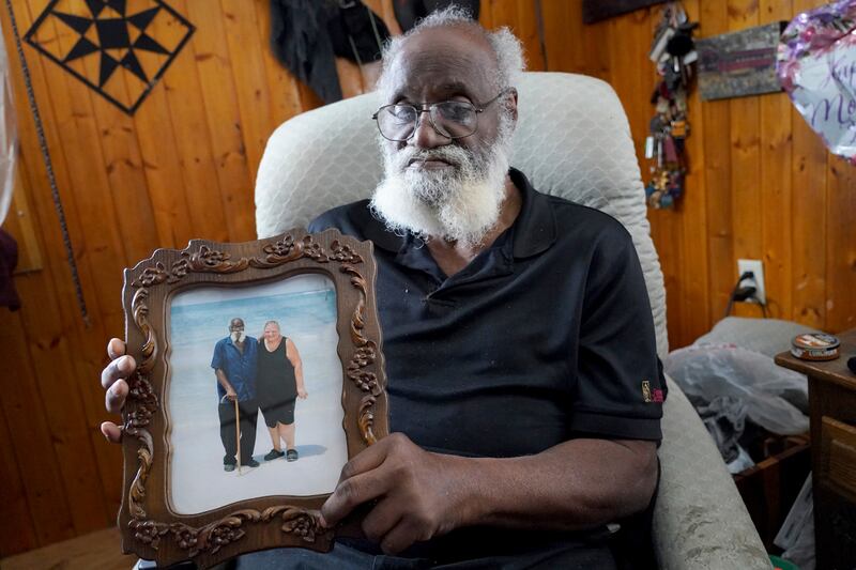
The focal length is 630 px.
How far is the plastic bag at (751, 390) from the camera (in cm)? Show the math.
Opposite edges: (667, 356), (808, 418)
Actual size ≈ 38.3 cm
Apparent size = √((808 - 667)² + (418 - 356)²) = 154 px
Depth = focal length · actual size / apparent size = 630 · 38.3 / 154 = 156.7 cm
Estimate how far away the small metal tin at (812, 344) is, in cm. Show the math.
Opposite edges: (790, 346), (840, 346)
Actual size ≈ 9.2 cm
Apparent size = 840 - 790 = 50 px
Depth = focal length · actual size / apparent size = 630 · 9.2 / 50 = 115.9 cm
